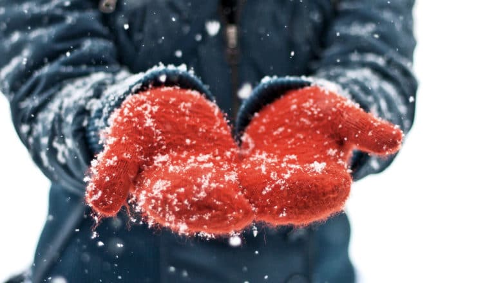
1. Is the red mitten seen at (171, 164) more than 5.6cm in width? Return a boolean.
true
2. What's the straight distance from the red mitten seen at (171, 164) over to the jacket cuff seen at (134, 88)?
around 10.6cm
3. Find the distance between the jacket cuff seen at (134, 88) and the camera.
around 67.2cm
